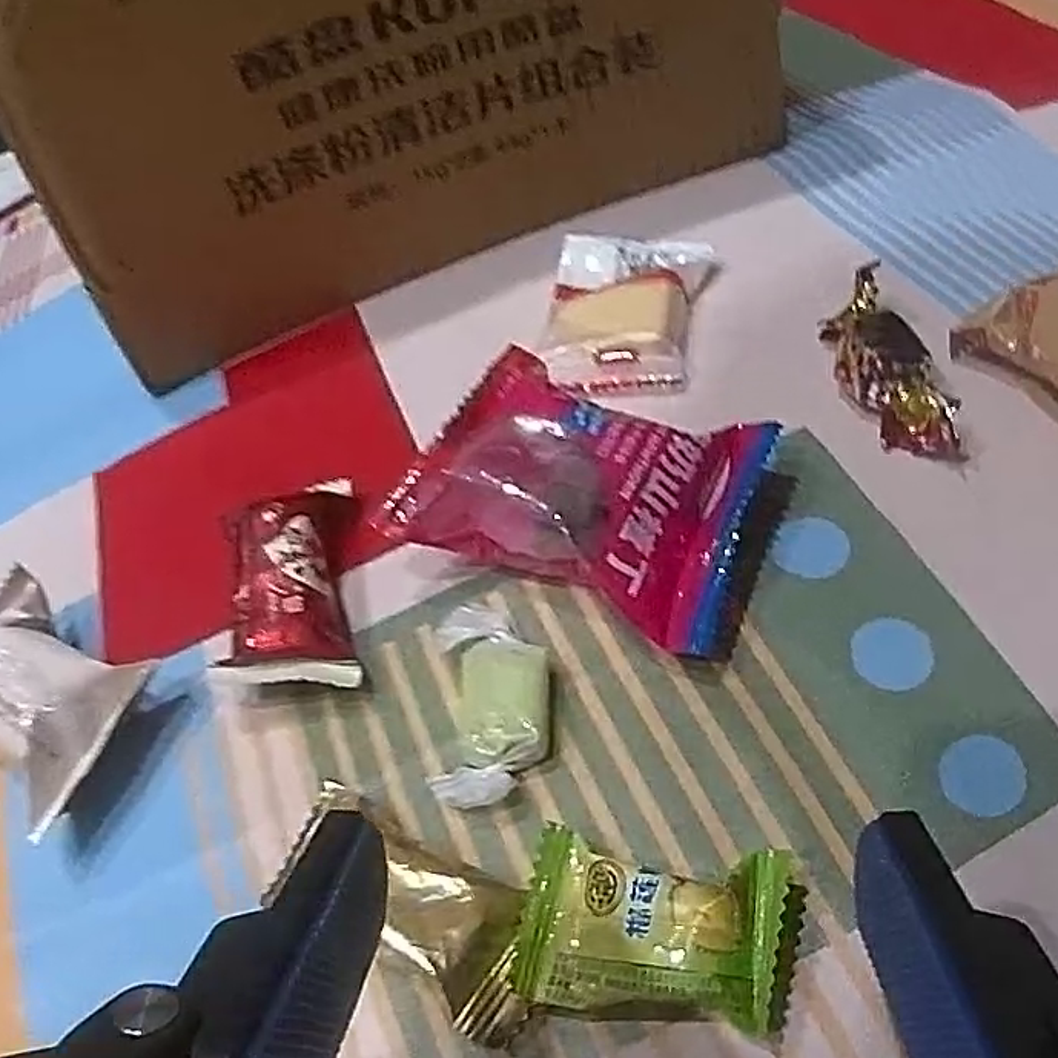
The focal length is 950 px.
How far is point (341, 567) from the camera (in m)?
0.22
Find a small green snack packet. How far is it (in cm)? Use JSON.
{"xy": [608, 932], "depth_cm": 14.5}
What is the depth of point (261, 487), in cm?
23.9
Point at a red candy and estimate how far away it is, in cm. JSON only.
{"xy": [539, 481], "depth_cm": 18.7}
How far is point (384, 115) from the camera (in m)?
0.24
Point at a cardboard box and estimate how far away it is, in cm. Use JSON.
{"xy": [369, 45], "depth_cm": 22.0}
